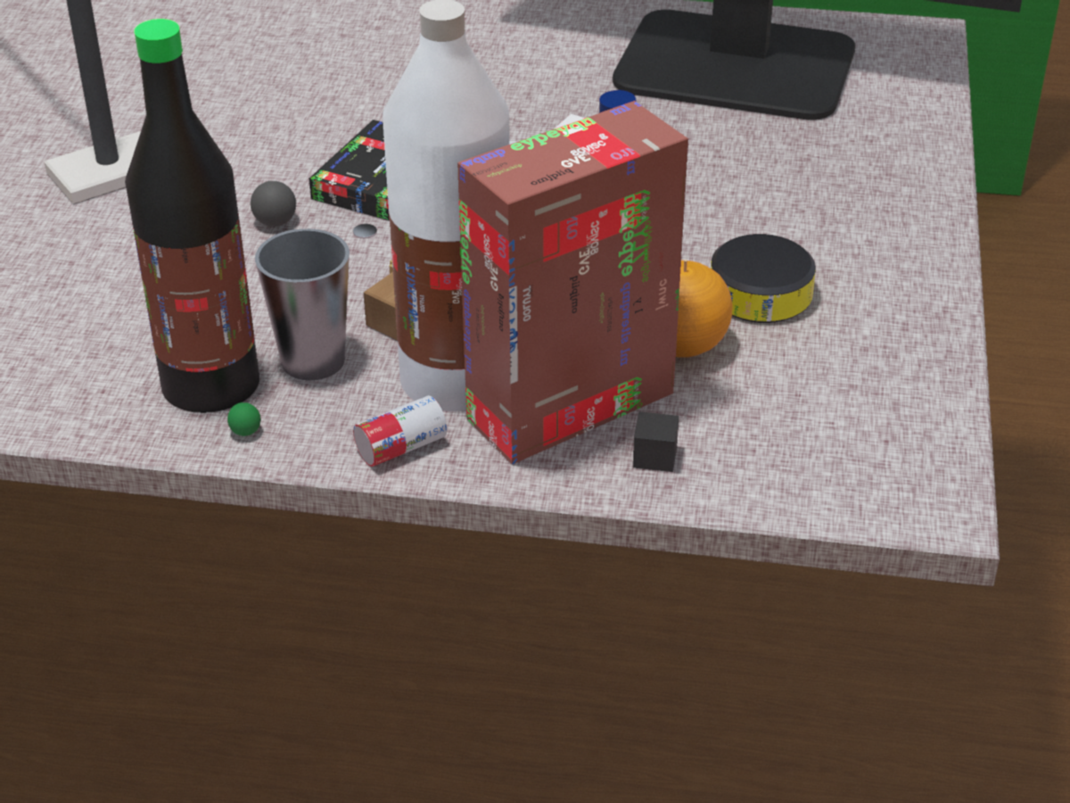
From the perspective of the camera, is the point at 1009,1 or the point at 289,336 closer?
the point at 289,336

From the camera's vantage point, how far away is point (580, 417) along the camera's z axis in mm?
1307

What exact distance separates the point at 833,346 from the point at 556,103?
1.448 ft

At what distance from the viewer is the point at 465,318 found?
1.268m

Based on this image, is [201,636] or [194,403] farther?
[201,636]

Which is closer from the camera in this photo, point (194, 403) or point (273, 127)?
point (194, 403)

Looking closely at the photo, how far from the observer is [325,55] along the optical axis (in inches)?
69.95

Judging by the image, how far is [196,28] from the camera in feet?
5.983

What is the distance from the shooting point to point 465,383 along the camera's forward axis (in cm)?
130.9

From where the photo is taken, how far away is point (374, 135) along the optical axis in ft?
5.285

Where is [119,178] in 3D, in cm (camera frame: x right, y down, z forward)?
(-37.1, -19.9, 157.6)

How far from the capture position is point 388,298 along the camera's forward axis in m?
1.394

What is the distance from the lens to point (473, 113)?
3.921ft

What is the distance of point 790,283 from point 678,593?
0.897 m

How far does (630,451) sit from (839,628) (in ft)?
3.187

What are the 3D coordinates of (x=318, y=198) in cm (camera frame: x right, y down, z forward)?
(-19.2, -18.0, 156.5)

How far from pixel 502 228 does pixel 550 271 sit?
5.6 cm
